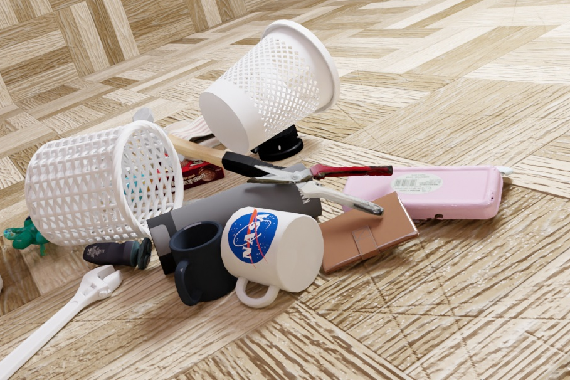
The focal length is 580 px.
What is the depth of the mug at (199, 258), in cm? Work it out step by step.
Edges: (190, 225), (211, 301)
Real size across the line of sight ≈ 9.9 cm
Apparent size = √((211 - 190)² + (301 - 225)²) = 79 px
Depth = focal length × real size / apparent size = 580 × 9.9 / 79 = 72.7 cm
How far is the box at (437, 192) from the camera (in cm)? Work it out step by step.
Edges: (343, 192), (501, 192)
Real size across the line of sight ≈ 21.4 cm
Apparent size = 501 - 343 = 158 px
Depth = focal length × real size / apparent size = 580 × 21.4 / 158 = 78.6 cm
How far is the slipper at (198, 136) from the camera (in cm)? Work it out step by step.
Edges: (178, 121), (198, 160)
Real size across the line of sight ≈ 8.9 cm
Apparent size = √((198 - 178)² + (160 - 121)²) = 44 px
Depth = focal length × real size / apparent size = 580 × 8.9 / 44 = 117.3 cm
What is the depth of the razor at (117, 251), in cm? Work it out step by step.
Edges: (84, 248), (151, 255)
Real size across the line of sight ≈ 10.2 cm
Apparent size = √((151 - 84)² + (255 - 248)²) = 67 px
Depth = focal length × real size / apparent size = 580 × 10.2 / 67 = 88.3 cm
